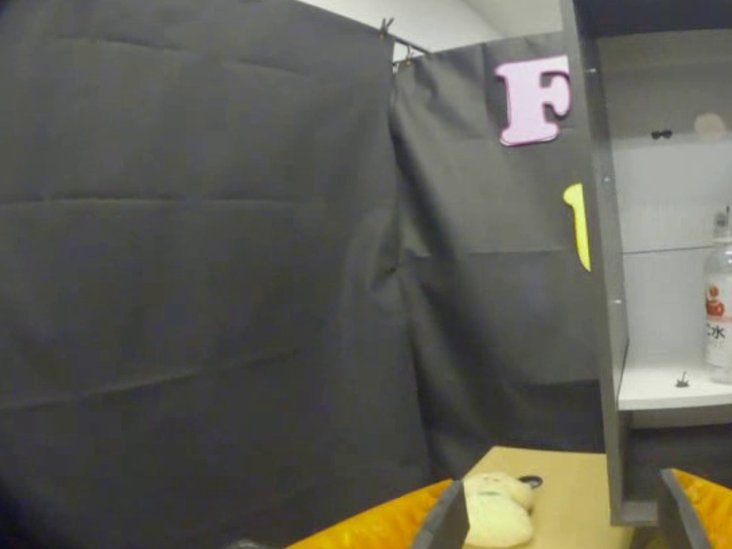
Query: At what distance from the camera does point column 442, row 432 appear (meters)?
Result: Roughly 1.171 meters
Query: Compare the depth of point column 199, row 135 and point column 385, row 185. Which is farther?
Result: Point column 385, row 185
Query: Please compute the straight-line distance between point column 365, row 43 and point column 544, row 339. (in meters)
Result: Roughly 1.161 meters
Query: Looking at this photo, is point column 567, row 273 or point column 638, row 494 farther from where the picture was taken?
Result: Point column 567, row 273
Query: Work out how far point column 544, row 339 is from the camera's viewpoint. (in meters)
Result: Roughly 0.952 meters
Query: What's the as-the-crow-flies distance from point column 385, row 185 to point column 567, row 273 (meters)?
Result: Roughly 0.580 meters
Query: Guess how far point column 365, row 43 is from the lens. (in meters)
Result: Roughly 1.236 meters
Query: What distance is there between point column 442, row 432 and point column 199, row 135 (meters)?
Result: Roughly 1.082 meters
